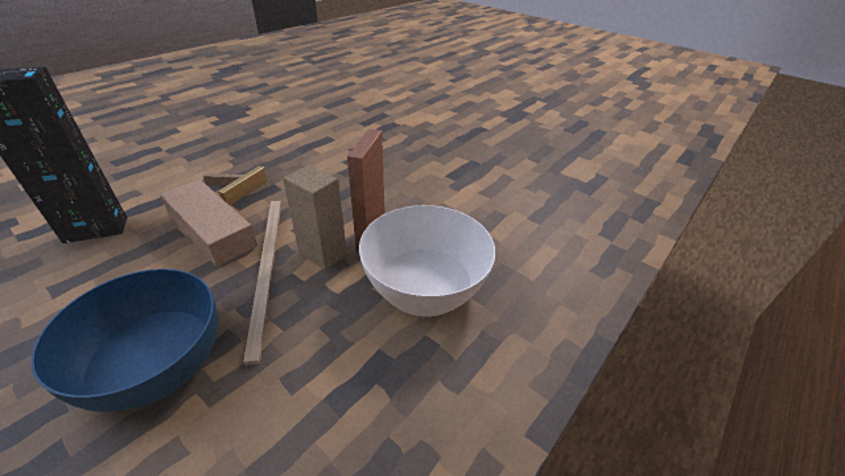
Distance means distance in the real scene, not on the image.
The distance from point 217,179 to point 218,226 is 14.4 centimetres.
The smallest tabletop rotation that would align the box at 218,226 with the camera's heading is 48°.
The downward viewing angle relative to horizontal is 40°.
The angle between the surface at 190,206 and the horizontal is 0°.
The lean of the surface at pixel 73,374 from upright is 34°.
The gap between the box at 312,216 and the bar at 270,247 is 2.8 centimetres.
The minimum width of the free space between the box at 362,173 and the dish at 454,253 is 1.2 centimetres.
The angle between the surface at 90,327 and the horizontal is 67°.
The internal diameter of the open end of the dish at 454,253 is 13.3 centimetres.
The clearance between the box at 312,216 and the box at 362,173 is 1.1 centimetres.
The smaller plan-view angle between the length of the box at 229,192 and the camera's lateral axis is 63°.
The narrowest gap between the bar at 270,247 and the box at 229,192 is 4.5 centimetres.
